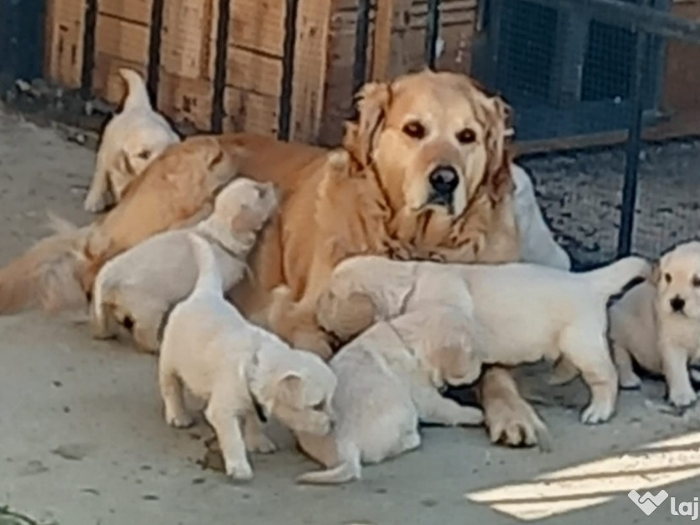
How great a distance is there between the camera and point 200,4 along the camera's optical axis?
6548 mm

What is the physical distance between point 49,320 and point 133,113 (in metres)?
1.03

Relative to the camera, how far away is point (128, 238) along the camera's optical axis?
516cm

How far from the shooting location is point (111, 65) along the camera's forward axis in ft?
22.6

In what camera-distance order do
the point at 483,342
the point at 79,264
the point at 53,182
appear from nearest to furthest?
1. the point at 483,342
2. the point at 79,264
3. the point at 53,182

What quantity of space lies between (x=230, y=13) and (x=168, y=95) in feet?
1.41

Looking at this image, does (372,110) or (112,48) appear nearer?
(372,110)

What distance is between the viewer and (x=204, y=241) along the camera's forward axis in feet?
14.9

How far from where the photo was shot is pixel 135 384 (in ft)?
14.9

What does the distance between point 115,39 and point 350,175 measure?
2287 millimetres

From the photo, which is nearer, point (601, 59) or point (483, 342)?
point (483, 342)

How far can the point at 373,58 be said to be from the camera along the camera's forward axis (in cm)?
621

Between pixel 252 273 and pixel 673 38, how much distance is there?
1.18 meters

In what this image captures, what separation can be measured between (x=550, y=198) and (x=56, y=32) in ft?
6.28

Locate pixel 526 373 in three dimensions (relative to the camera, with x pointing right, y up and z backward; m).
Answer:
(0.40, -0.25, -4.71)

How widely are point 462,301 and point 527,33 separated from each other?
82.6 inches

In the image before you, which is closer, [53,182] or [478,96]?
[478,96]

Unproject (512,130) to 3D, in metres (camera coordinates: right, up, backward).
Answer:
(0.38, 0.30, -4.76)

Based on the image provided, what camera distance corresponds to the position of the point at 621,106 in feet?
21.6

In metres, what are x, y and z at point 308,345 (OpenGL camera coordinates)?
(-0.09, -0.18, -4.53)

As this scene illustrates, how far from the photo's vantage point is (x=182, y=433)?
4.22 metres

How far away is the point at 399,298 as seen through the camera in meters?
4.36

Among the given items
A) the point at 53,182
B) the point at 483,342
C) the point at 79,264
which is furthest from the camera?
the point at 53,182
